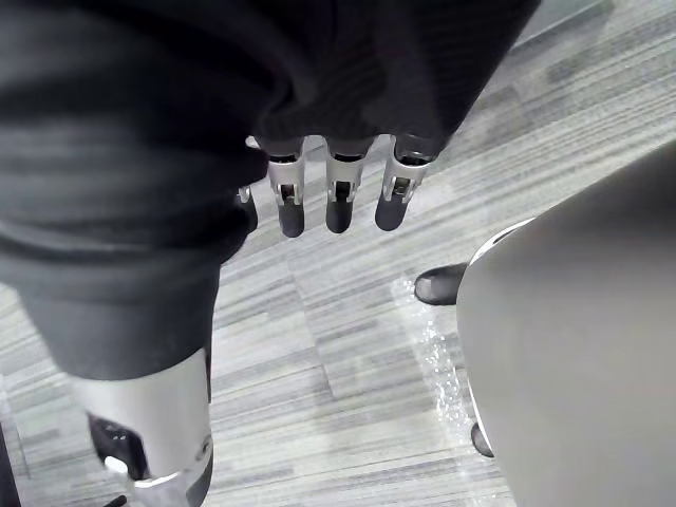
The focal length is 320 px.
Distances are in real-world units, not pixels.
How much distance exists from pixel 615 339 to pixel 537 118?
511 millimetres

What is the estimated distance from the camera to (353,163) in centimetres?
13.6

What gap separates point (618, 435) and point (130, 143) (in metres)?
0.17

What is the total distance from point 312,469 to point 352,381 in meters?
0.19

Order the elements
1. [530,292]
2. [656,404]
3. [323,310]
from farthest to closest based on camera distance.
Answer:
[323,310] → [530,292] → [656,404]

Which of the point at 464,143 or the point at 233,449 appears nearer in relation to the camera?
the point at 464,143

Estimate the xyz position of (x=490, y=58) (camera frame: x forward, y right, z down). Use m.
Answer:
(0.069, 0.036, -0.046)

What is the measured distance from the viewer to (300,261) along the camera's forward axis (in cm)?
62.2

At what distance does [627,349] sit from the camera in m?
0.11

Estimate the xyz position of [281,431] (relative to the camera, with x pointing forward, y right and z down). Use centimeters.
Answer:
(63.4, -9.0, 32.6)

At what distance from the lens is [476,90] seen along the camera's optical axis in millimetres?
78

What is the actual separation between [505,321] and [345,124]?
0.13 m

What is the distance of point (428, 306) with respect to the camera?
0.54 m

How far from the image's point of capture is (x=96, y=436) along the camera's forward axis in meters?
0.07

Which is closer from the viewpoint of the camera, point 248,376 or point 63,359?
point 63,359

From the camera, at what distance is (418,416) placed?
0.54 meters

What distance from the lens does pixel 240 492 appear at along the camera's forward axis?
0.66 meters

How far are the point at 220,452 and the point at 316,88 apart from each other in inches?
30.97

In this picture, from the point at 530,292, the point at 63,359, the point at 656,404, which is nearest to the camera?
the point at 63,359

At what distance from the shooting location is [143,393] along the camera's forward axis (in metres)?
0.07

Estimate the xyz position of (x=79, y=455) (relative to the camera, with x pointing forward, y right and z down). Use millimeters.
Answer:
(835, -656, 498)

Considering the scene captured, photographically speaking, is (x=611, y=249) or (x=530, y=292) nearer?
(x=611, y=249)

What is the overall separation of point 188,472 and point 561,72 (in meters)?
0.66
